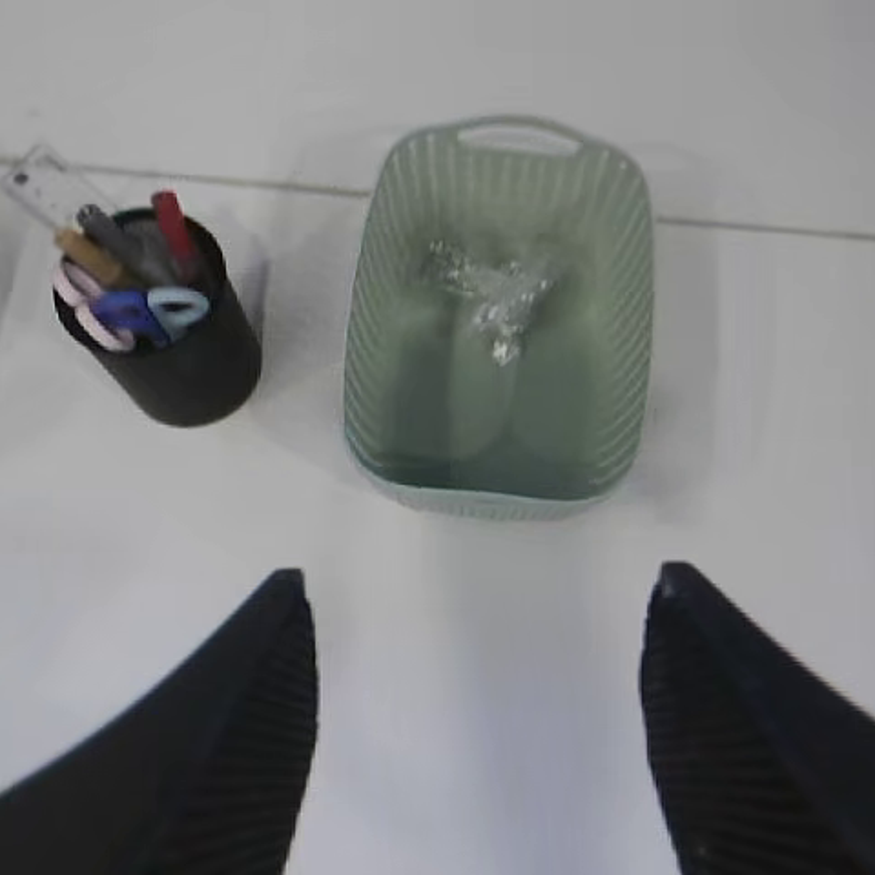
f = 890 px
how far the basket at pixel [372, 365] from gripper fingers
(in centimetres) Leave out the unit. 37.2
how much to nudge the hand left or right for the pen holder at pixel [168, 365]
(in centimetres) Leave out the unit. Count right as positive. -14.4
How far is the pen holder at pixel [168, 365] in front of your fingers, counting only the direction they point, in centimetres? Leave out the unit. 31.0
